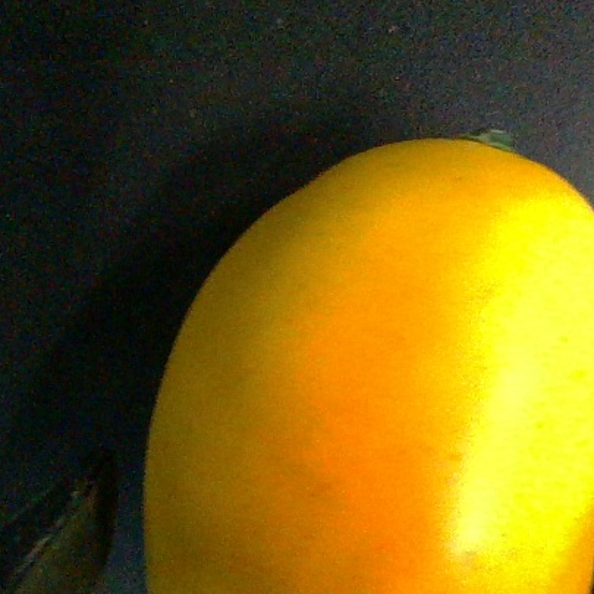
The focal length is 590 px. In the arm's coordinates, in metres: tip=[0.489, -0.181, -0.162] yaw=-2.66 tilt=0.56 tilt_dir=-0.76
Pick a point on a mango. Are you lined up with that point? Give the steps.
Mango: pixel (398, 408)
Spot straight below the gripper: (326, 472)
Gap right in the image ≈ 0.012 m
Gap up in the image ≈ 0.015 m
Image right, in the arm's axes = (cos(yaw), sin(yaw)) = (cos(-2.66), sin(-2.66)) = (-0.886, -0.463)
Image up, in the arm's axes = (-sin(yaw), cos(yaw)) = (0.463, -0.886)
Move = gap right * image right + gap up * image up = 0.012 * (-0.886, -0.463) + 0.015 * (0.463, -0.886) = (-0.004, -0.019) m
Goal = tip + move = (0.489, -0.181) + (-0.004, -0.019) = (0.485, -0.200) m
Length of the move = sqrt((-0.004)^2 + (-0.019)^2) = 0.019 m
Lined up (within 0.02 m)? 0.019 < 0.02, so yes
